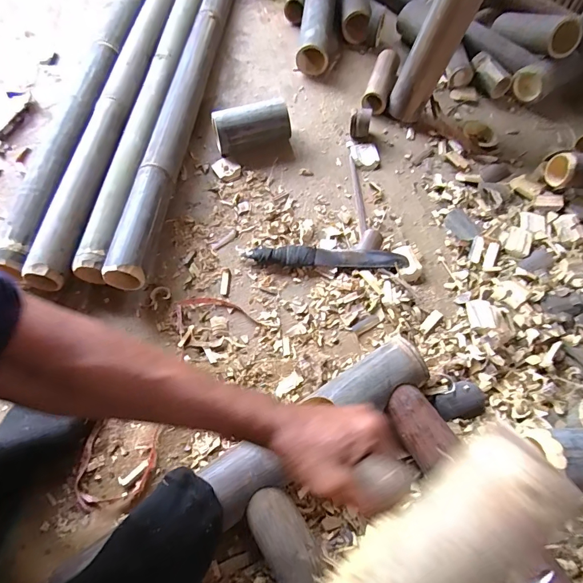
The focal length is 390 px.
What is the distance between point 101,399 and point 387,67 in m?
0.814

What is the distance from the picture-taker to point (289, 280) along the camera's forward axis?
0.651 m

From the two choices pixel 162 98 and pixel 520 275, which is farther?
pixel 162 98

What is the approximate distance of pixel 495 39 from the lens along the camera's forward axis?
33.60 inches

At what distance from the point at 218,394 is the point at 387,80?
0.739m

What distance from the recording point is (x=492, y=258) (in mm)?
655

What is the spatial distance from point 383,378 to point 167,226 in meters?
0.447

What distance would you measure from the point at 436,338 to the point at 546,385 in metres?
0.159

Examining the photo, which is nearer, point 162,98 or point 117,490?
point 117,490

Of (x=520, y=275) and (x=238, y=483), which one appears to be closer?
(x=238, y=483)

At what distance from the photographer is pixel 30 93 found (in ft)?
2.689

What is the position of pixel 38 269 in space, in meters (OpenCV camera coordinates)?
(-0.365, -0.032, 0.559)

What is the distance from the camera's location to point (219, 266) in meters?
0.657

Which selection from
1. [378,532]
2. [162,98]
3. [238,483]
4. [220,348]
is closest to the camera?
[378,532]

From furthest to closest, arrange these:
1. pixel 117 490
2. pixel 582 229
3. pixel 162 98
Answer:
pixel 162 98 → pixel 582 229 → pixel 117 490

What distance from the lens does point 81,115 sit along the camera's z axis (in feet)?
2.362

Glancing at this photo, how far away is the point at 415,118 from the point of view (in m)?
0.805

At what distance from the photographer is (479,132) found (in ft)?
2.572

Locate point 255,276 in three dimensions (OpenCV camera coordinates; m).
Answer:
(-0.061, -0.025, 0.652)

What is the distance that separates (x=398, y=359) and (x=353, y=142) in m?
0.477

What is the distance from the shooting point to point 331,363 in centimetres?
58.3

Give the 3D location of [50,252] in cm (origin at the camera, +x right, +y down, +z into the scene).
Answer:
(-36.5, -5.9, 58.7)

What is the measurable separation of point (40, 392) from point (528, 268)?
695 mm
